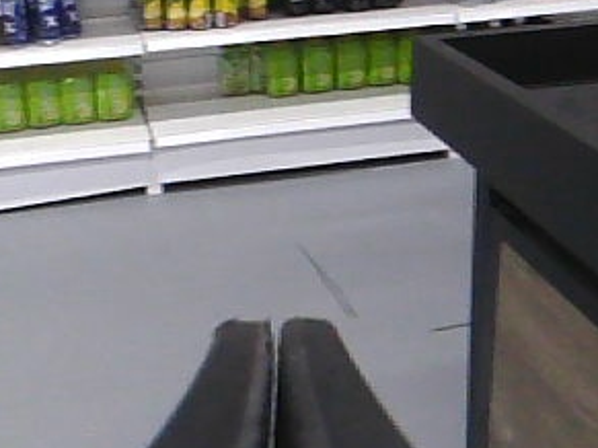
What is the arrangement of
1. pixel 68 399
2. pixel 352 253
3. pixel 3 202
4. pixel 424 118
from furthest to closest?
pixel 3 202 → pixel 352 253 → pixel 68 399 → pixel 424 118

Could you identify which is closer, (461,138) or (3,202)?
(461,138)

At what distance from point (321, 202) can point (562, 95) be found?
1.531 metres

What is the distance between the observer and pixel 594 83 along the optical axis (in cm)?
121.4

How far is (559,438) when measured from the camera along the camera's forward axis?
1.102m

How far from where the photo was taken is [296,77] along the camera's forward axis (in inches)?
117.56

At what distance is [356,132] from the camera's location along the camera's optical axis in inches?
112.30

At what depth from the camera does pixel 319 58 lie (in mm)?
2971

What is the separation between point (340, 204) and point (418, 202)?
20.3cm

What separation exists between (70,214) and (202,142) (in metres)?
0.396

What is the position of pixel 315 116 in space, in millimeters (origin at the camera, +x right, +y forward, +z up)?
(44, 2853, 304)

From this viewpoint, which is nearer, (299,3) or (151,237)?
(151,237)

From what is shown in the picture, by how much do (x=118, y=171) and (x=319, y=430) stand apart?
2678mm

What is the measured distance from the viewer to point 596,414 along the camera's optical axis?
3.330 ft

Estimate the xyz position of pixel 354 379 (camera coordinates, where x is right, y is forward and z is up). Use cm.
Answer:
(0.5, 10.3, -1.5)

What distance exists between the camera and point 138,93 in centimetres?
303.0

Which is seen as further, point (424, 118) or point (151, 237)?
point (151, 237)

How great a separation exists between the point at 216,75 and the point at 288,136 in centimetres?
40.5

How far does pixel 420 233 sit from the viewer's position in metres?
2.479

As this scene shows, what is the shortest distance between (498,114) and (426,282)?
1271mm

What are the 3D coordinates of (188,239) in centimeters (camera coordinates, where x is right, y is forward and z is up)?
(-27.3, 249.0, -3.8)

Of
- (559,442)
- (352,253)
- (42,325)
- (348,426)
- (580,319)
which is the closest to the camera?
(348,426)

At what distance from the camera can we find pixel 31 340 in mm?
2062
